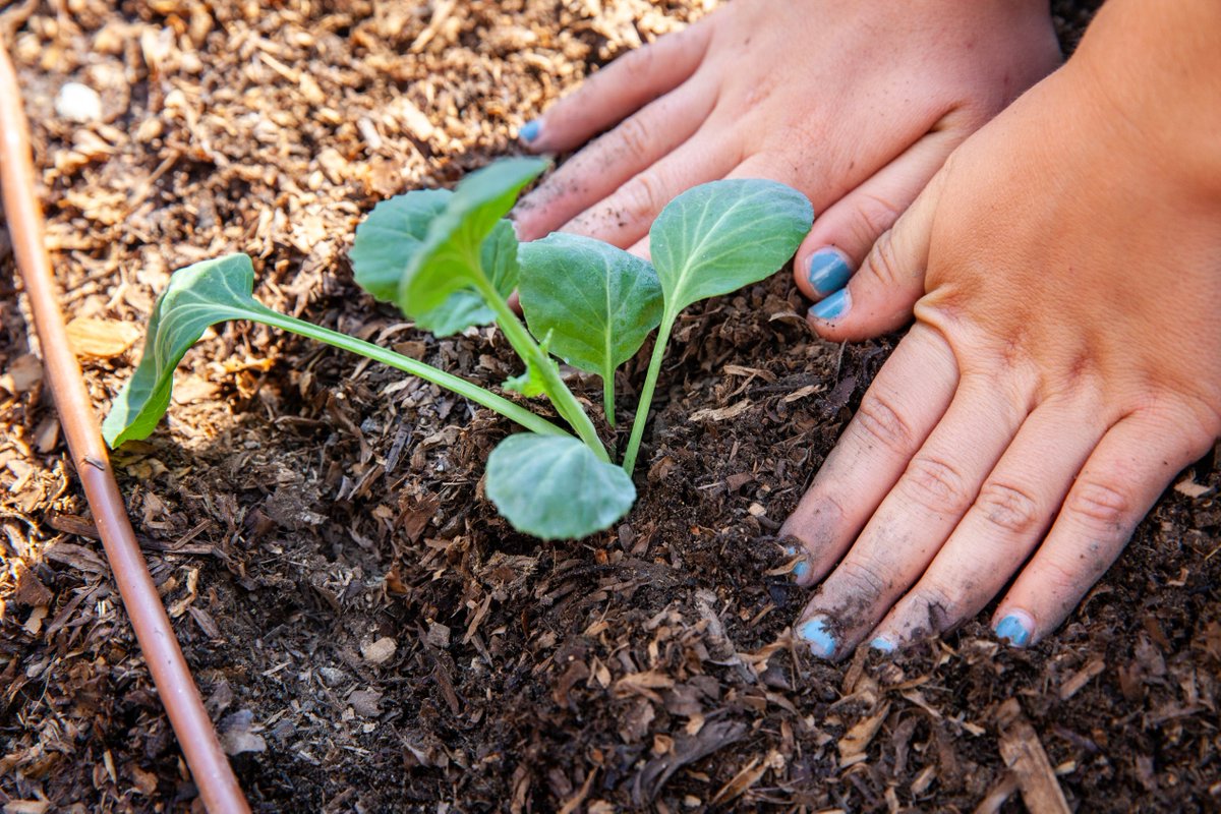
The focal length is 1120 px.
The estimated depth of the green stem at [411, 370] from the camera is 23 cm.
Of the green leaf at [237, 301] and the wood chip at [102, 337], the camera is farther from the wood chip.
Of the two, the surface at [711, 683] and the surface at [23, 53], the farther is the surface at [23, 53].
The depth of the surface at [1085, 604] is 23 cm.
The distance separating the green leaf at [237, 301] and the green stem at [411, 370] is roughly 5 cm.
